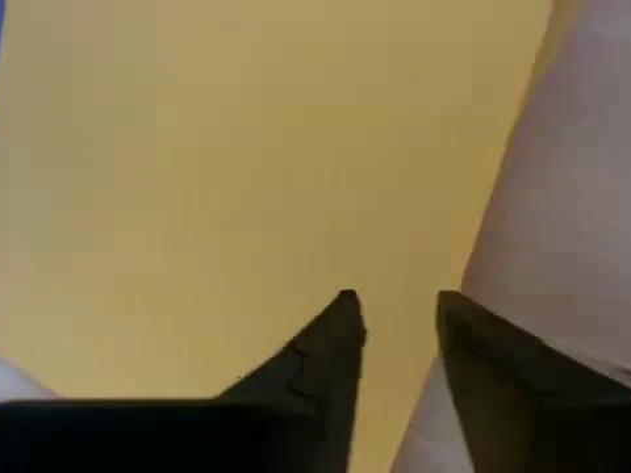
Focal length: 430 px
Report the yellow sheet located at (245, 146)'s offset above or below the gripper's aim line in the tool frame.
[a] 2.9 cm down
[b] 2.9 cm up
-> b
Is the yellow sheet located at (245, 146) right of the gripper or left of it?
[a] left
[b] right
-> a
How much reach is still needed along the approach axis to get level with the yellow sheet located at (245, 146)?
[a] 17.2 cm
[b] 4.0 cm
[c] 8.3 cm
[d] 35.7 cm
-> c
